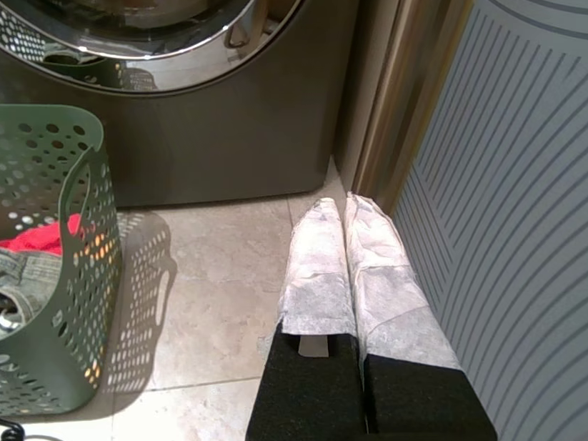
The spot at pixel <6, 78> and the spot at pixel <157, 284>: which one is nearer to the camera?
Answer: The spot at pixel <6, 78>.
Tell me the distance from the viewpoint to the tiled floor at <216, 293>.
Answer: 85.1 cm.
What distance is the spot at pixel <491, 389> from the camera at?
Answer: 35.3 cm.
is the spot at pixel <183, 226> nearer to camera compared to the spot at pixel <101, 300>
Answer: No.
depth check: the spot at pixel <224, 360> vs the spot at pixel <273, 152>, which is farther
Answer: The spot at pixel <273, 152>.
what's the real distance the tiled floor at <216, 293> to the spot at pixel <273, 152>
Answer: 28.5 cm.
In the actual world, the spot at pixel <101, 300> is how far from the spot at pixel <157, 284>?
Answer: 16.8 cm.
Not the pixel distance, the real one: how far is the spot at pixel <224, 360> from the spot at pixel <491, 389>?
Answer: 50.6 cm.
